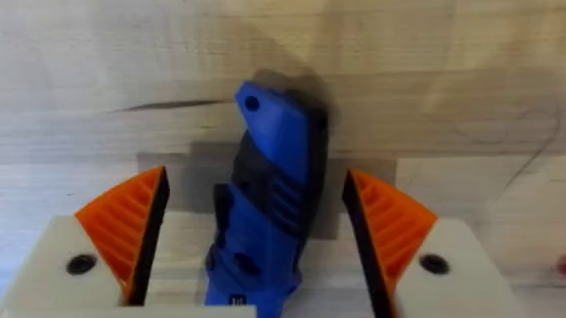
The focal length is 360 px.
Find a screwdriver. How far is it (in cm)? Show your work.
Location: (269, 195)
Opposite edges: (213, 196), (314, 219)
Span in the image = sqrt((314 - 213)**2 + (219 - 196)**2) = 104 px
Real span ~ 5.4 cm
Depth = focal length * real span / span in the image = 360 * 5.4 / 104 = 18.7 cm
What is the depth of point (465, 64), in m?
0.18
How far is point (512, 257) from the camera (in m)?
0.23
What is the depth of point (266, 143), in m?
0.17
